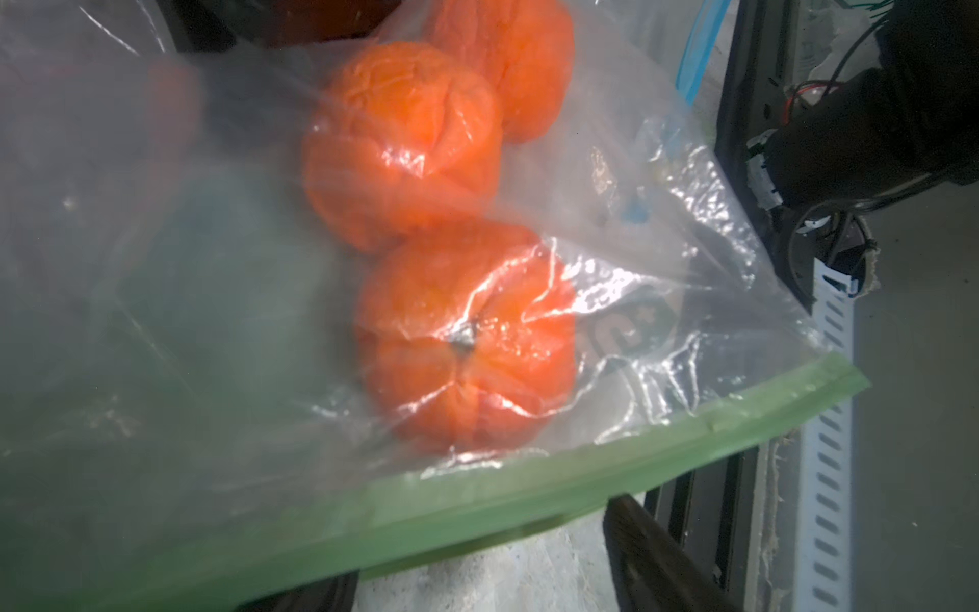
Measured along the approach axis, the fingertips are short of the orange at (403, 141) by four centimetres.
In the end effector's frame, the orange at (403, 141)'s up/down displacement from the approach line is eight centimetres up.
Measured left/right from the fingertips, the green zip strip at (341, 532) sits three centimetres left.
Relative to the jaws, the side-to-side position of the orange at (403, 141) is two centimetres left.
